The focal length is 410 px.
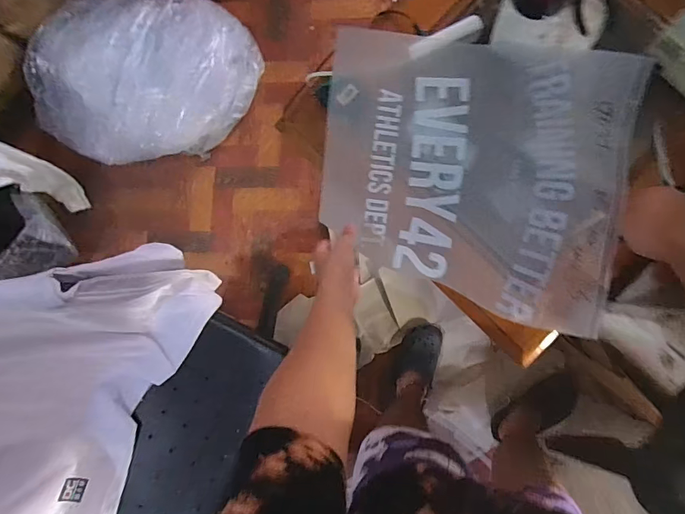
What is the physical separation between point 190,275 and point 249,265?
1.962 ft

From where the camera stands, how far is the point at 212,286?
82.0 centimetres

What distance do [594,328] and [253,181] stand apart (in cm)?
109.2

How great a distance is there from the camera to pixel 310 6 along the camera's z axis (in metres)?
1.38

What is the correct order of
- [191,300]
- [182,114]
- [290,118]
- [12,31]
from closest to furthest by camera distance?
[290,118]
[191,300]
[182,114]
[12,31]

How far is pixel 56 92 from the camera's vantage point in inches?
55.09

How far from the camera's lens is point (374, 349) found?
1.23 m

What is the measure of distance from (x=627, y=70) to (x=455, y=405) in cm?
96.4

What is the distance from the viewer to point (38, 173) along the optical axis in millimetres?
1392

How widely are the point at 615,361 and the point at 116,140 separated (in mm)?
1397

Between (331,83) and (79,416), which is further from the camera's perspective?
(79,416)

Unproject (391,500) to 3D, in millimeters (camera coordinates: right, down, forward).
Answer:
(66, 311, 524)

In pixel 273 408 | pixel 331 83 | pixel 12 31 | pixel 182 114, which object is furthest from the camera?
pixel 12 31

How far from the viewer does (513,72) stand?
0.60 meters

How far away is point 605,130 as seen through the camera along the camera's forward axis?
592 millimetres

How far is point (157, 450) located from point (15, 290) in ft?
1.32

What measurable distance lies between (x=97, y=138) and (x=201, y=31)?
45.1 cm

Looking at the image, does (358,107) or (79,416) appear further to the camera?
(79,416)

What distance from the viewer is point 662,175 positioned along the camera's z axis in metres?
0.60

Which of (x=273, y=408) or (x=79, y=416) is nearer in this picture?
(x=273, y=408)

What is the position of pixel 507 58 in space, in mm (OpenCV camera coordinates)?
(253, -303, 594)

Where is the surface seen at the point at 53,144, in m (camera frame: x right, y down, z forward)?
(-0.924, -0.367, 1.427)

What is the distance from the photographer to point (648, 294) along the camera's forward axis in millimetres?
605
